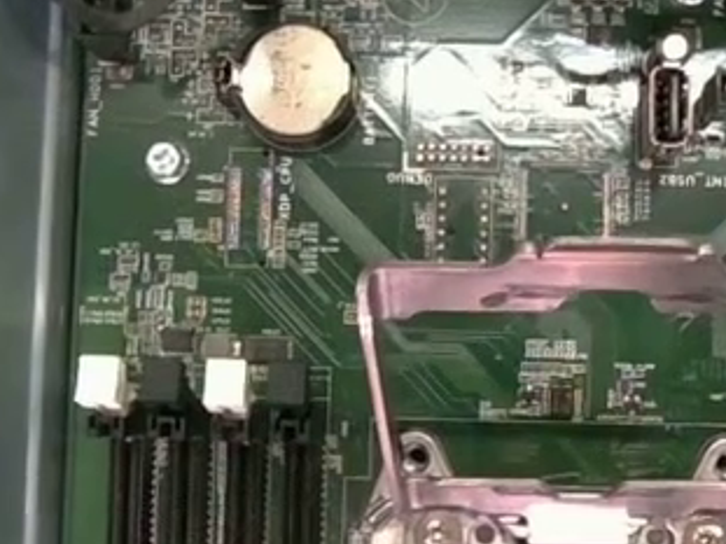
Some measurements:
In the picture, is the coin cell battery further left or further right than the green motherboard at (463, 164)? left
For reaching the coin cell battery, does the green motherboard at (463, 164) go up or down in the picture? up
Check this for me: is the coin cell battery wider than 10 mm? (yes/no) yes
